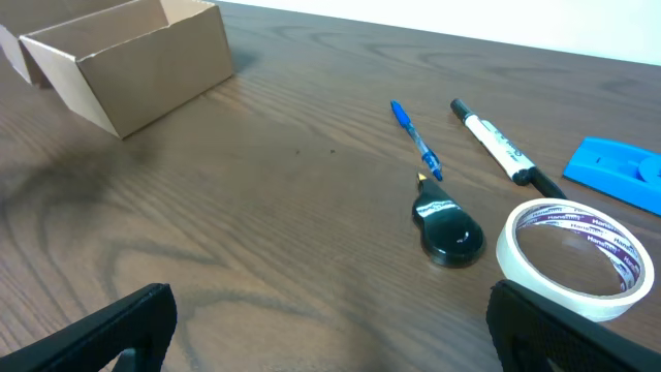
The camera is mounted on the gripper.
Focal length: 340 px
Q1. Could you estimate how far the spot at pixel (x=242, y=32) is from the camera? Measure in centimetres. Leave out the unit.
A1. 62.9

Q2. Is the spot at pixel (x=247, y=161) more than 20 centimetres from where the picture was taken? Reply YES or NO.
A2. YES.

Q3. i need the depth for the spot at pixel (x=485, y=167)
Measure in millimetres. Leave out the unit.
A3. 330

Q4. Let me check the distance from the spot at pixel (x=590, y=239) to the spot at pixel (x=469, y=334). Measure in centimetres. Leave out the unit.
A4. 13.3

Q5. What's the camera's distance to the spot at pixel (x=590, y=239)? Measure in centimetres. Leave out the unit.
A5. 26.1

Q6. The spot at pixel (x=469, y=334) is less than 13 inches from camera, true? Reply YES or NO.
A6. YES.

